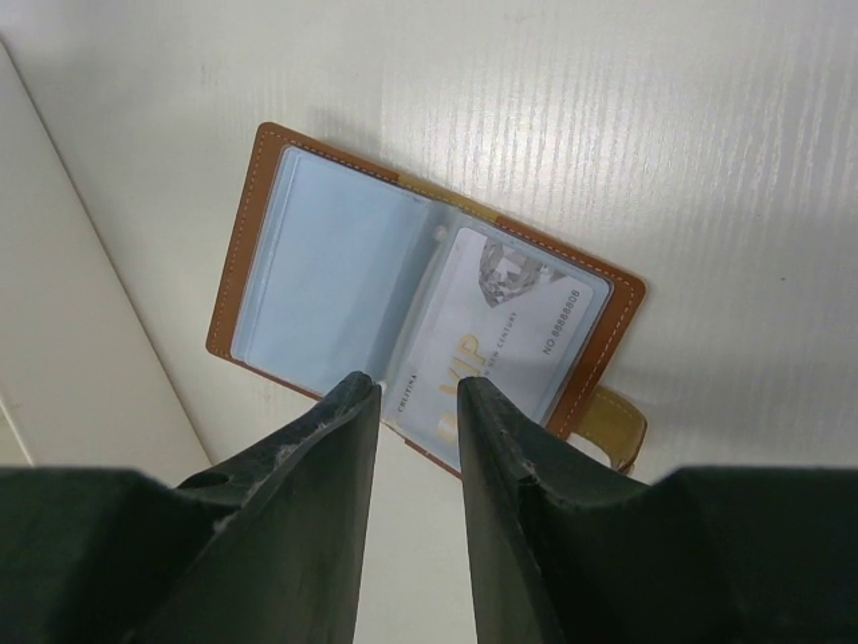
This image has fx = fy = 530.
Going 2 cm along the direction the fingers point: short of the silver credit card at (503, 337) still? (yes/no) Yes
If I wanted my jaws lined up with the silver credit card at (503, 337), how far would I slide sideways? 1.2 in right, roughly.
